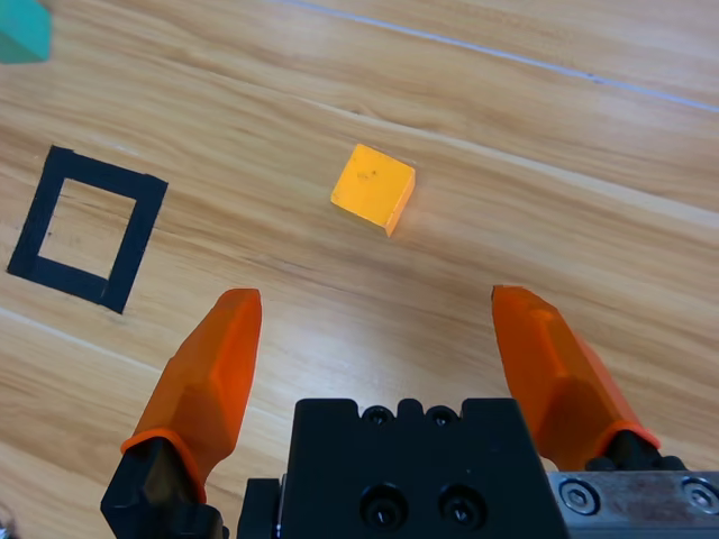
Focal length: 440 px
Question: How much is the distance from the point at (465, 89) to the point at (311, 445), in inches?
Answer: Around 11.3 inches.

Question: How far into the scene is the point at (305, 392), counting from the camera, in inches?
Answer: 11.8 inches, roughly.

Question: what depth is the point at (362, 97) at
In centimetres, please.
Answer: 30.9 centimetres or so.

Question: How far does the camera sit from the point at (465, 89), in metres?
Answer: Estimated at 0.301 metres.

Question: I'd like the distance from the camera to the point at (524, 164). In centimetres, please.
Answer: Estimated at 29.3 centimetres.

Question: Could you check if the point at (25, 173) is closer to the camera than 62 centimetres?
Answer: Yes

